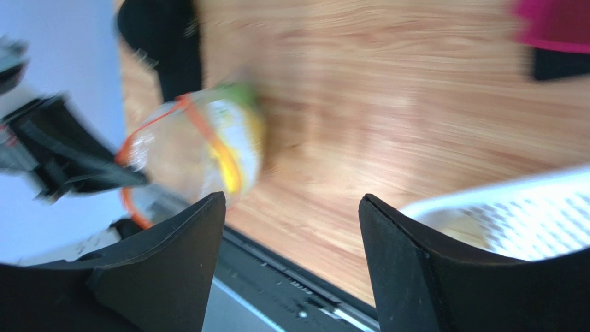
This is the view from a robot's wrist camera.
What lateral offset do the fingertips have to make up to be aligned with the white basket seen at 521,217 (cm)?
23.2 centimetres to the right
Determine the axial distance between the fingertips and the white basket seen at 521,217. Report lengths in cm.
6.6 centimetres
